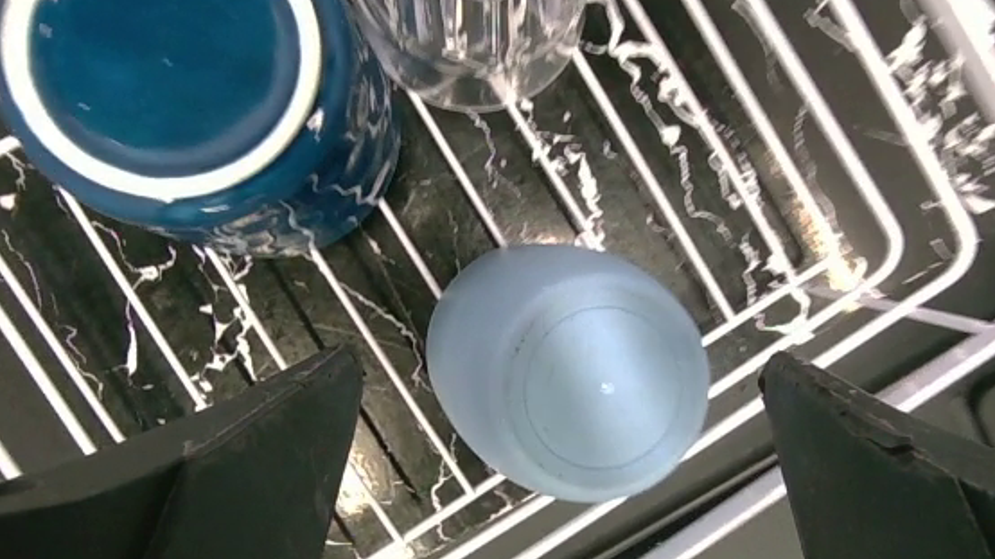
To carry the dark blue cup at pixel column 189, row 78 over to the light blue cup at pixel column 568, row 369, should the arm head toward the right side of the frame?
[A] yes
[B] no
[A] yes
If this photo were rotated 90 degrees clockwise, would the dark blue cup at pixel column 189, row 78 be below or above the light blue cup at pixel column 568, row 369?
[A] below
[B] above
[B] above
